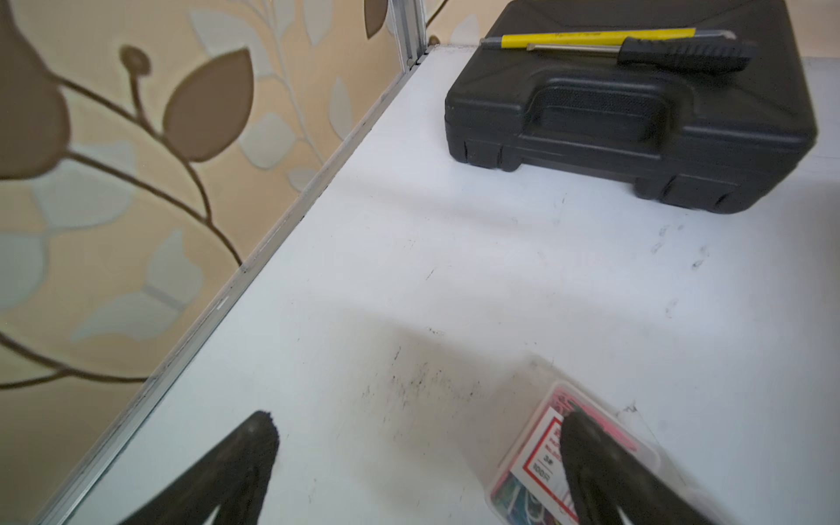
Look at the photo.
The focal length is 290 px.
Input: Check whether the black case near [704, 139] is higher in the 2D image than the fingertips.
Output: yes
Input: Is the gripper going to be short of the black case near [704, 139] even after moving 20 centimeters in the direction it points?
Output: no
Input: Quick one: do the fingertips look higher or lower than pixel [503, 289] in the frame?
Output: lower
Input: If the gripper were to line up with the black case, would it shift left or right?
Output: right
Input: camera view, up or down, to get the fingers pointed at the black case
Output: up
